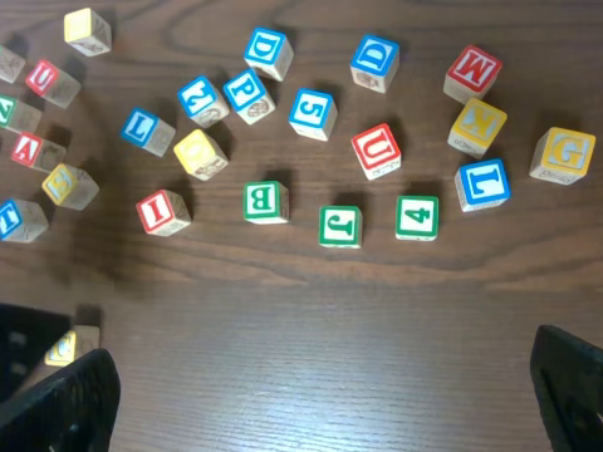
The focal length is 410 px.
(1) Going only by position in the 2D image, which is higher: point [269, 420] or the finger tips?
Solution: In the 2D image, the finger tips appear higher than point [269, 420].
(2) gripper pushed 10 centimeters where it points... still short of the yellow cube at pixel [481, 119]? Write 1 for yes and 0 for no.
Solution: 1
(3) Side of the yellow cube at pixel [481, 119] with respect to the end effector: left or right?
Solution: From what I can see, right.
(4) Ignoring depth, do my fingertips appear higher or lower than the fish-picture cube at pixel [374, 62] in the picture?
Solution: In the picture, the fingertips appear lower than the fish-picture cube at pixel [374, 62].
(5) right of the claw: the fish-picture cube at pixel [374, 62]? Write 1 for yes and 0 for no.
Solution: 1
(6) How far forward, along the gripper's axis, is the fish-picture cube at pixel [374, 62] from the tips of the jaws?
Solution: 27.6 centimeters from the fingertips.
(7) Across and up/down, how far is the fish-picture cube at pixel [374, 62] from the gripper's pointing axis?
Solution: It's 4.9 centimeters to the right and 5.4 centimeters up.
